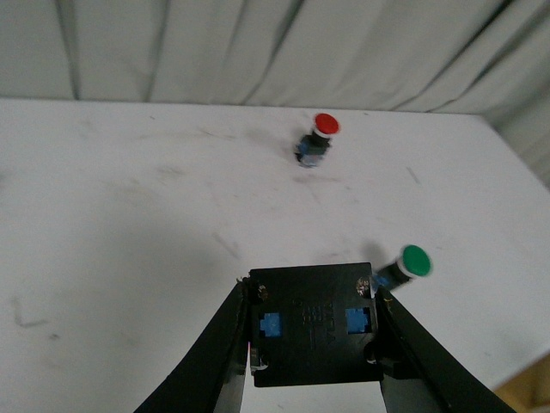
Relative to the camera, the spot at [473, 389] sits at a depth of 6.3 cm.
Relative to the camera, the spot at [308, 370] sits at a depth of 8.2 cm.
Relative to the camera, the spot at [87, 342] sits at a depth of 28.6 cm.
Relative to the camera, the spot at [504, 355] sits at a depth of 43.7 cm.
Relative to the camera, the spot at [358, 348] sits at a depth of 8.3 cm.
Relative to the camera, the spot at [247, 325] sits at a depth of 8.4 cm.
